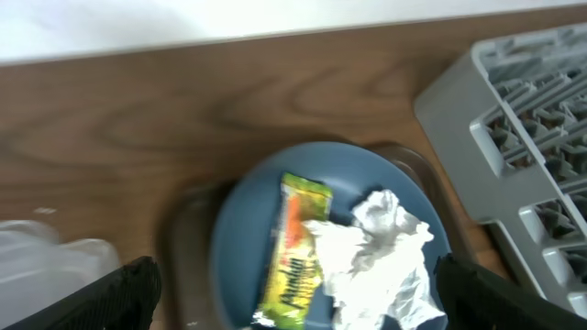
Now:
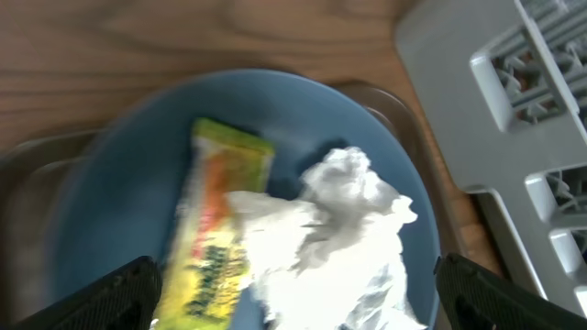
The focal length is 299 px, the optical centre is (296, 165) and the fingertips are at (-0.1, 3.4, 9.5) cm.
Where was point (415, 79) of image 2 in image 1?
[432, 138]
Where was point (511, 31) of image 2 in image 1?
[494, 108]
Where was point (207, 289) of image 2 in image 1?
[291, 287]
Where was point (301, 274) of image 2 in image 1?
[355, 276]
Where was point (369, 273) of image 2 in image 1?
[402, 276]
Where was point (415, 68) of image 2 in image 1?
[431, 131]
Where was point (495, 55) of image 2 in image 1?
[487, 122]
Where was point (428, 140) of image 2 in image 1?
[445, 184]
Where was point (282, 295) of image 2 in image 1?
[344, 290]
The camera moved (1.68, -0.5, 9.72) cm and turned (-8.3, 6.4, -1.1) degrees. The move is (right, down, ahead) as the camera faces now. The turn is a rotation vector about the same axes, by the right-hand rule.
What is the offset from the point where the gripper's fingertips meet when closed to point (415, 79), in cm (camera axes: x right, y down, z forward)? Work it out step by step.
Match in image 1: (432, 138)
Lens distortion: small
With the camera's turn undone = (432, 138) rotated by (8.3, -6.4, 1.1) degrees = (397, 98)
Disparity in y = 98 - 79 = 19 px
Pixels from centre = 98 - 165 = -67 px
Depth = (focal length * move down - pixels from centre * move ahead) / disparity = (299 * (-0.5) - (-67) * 9.72) / 19 = (-149.5 - (-651.24)) / 19 = 501.74 / 19 = 26.4 cm
Right of the camera ~ 10.7 cm
Down from the camera ~ -7.7 cm
Offset = (right, down, depth) - fingertips = (10.7, -7.7, 26.4) - (-0.1, 3.4, 9.5) = (10.8, -11.1, 16.9) cm
If I closed now, would that point be between the fingertips? no
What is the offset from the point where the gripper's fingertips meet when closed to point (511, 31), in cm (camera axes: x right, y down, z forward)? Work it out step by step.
Match in image 1: (494, 108)
Lens distortion: small
With the camera's turn undone = (494, 108) rotated by (8.3, -6.4, 1.1) degrees = (457, 70)
Disparity in x = 457 - 511 = -54 px
Pixels from centre = 457 - 296 = 161 px
Depth = (focal length * move right - pixels from centre * move ahead) / disparity = (299 * 1.68 - 161 * 9.72) / (-54) = (502.32 - 1564.92) / (-54) = -1062.6 / (-54) = 19.7 cm
Right of the camera ~ 14.4 cm
Down from the camera ~ -8.9 cm
Offset = (right, down, depth) - fingertips = (14.4, -8.9, 19.7) - (-0.1, 3.4, 9.5) = (14.5, -12.3, 10.2) cm
If I closed now, would that point be between the fingertips? no
